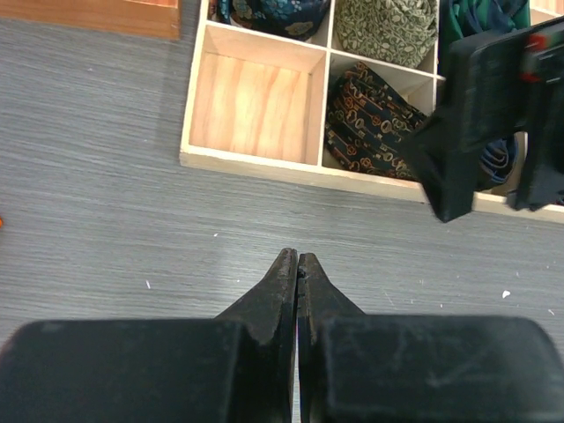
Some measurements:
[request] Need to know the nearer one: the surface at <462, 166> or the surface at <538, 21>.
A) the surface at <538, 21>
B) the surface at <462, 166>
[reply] B
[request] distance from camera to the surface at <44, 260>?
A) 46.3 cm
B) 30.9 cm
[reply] B
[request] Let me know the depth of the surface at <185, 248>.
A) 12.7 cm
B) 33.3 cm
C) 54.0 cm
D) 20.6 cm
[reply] B
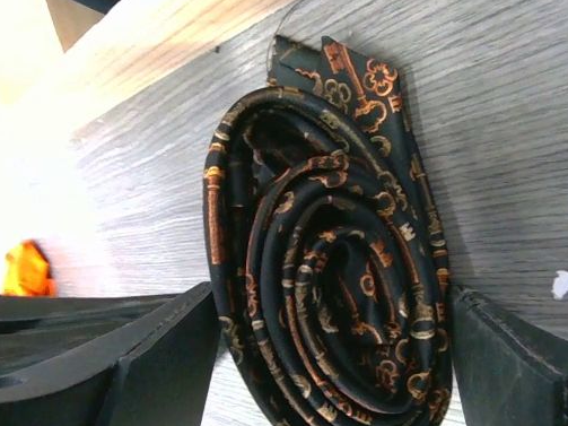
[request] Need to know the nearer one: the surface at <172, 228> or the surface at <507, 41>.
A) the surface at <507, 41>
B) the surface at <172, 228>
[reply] A
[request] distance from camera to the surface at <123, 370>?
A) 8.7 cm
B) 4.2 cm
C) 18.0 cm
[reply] A
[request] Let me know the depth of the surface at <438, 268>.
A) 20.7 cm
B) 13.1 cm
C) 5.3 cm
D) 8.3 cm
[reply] B
